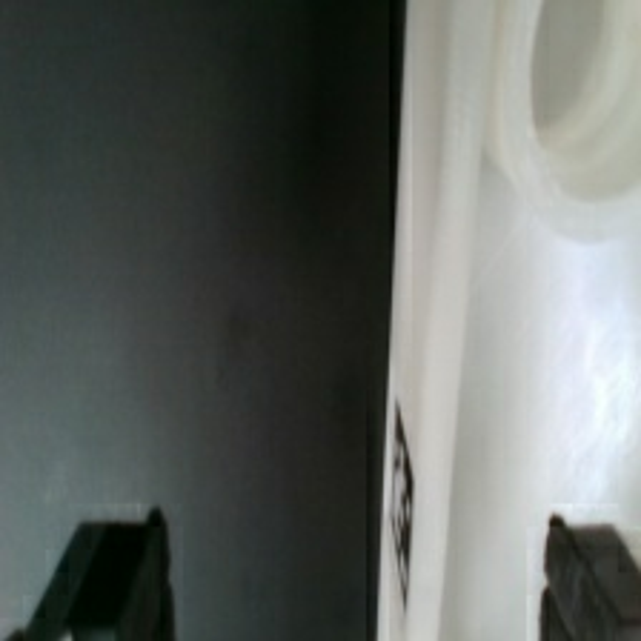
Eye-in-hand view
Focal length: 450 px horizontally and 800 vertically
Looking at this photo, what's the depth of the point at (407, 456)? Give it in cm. 9.3 cm
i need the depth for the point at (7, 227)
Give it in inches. 4.1 in
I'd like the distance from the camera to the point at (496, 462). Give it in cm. 11.6 cm
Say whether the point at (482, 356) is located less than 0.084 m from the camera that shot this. no
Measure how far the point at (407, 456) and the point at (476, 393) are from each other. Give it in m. 0.028 m
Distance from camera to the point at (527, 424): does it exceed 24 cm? no
